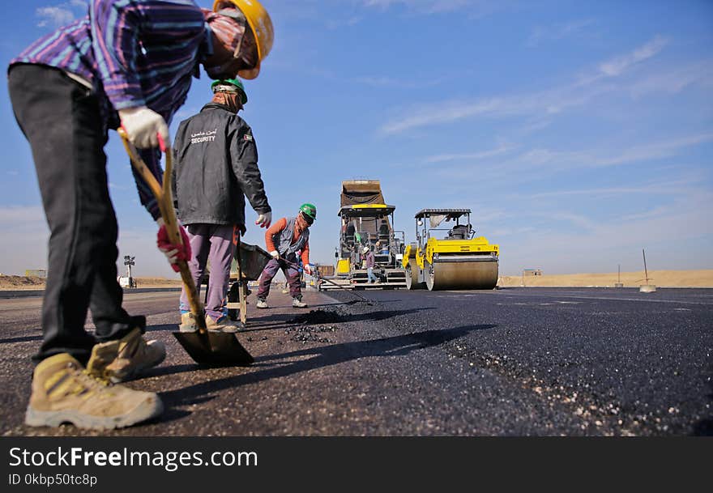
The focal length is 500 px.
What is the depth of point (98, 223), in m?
1.492
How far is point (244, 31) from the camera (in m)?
1.987
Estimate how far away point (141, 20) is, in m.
1.566
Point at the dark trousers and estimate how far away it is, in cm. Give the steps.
Location: (71, 210)
Edge pixels: (49, 67), (88, 356)
Apparent span = √((88 - 49)² + (356 - 67)²) = 292 px
Real span ≈ 86.2 cm
Distance from the camera = focal length × real span / apparent span = 500 × 86.2 / 292 = 147.6 cm
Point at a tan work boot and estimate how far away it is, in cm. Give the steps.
Location: (85, 398)
Edge pixels: (33, 388), (161, 411)
Apparent span = √((161 - 33)² + (411 - 388)²) = 130 px
Real span ≈ 35.6 cm
Distance from the camera = focal length × real span / apparent span = 500 × 35.6 / 130 = 136.9 cm
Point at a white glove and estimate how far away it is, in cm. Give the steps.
Location: (144, 127)
Edge pixels: (119, 110), (170, 145)
Apparent span = √((170 - 119)² + (145 - 110)²) = 62 px
Real span ≈ 18.4 cm
Distance from the camera = focal length × real span / apparent span = 500 × 18.4 / 62 = 148.4 cm
